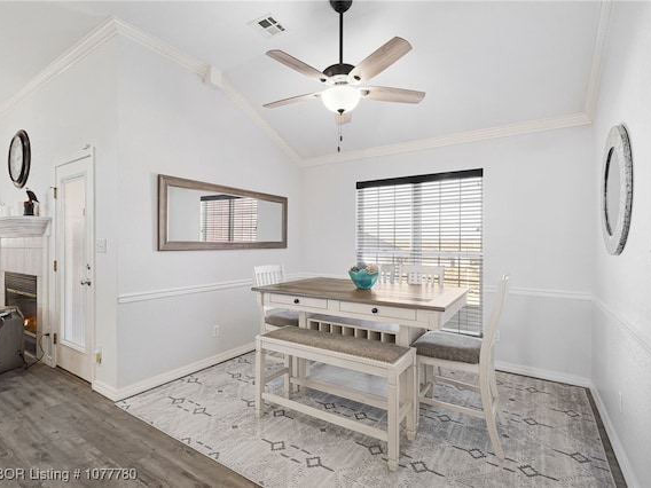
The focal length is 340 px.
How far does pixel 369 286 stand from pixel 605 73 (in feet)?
7.51

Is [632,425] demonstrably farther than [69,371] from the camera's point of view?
No

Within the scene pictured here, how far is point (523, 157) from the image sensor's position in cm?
329

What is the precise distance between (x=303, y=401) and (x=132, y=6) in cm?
327

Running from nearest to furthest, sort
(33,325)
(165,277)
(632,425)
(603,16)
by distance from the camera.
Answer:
1. (632,425)
2. (603,16)
3. (165,277)
4. (33,325)

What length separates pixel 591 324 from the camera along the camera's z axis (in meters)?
2.95

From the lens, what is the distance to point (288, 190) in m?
4.55

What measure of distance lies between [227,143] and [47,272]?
2.26 metres

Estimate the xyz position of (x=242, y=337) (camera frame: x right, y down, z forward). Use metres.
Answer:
(-0.93, 1.05, 3.81)

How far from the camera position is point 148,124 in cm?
291

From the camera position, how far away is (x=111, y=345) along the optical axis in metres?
2.74

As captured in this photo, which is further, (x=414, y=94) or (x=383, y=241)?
(x=383, y=241)

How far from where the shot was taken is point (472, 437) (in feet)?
7.26

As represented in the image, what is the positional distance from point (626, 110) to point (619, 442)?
1.91 m

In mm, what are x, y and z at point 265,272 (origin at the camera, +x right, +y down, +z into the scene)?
(-597, 279, 3377)

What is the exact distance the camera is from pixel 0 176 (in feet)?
14.2

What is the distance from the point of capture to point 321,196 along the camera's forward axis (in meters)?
4.66

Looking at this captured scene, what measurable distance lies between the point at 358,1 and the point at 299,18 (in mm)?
470

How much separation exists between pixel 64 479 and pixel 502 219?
3.85m

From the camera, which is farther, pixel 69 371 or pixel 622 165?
pixel 69 371

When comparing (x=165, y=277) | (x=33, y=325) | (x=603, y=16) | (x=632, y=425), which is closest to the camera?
(x=632, y=425)

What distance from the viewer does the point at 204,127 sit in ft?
11.3

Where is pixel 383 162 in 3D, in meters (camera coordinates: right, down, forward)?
(0.71, -1.00, 4.13)
